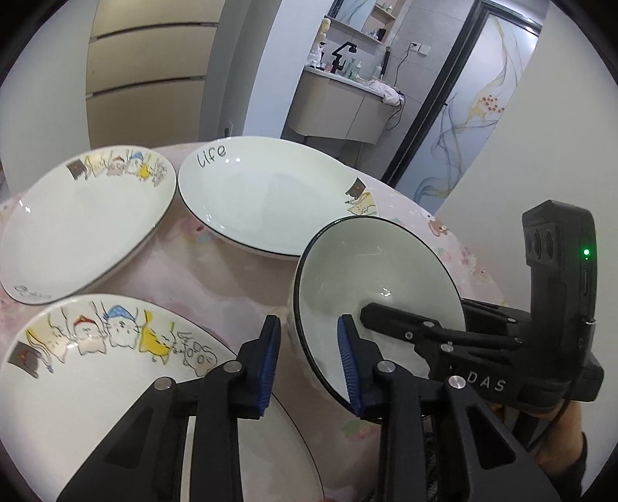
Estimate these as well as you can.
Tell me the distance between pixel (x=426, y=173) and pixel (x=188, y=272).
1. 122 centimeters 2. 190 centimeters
2
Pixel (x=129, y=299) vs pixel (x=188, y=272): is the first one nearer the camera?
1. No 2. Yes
2
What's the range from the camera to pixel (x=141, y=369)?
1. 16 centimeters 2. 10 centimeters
2
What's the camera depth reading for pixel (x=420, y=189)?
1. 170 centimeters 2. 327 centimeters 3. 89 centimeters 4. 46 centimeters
1
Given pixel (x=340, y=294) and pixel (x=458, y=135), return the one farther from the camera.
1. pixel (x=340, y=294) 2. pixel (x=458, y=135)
2
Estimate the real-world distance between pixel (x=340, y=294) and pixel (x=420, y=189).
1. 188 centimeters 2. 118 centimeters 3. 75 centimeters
1
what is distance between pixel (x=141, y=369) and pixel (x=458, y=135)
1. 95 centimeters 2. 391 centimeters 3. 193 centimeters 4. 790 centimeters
3
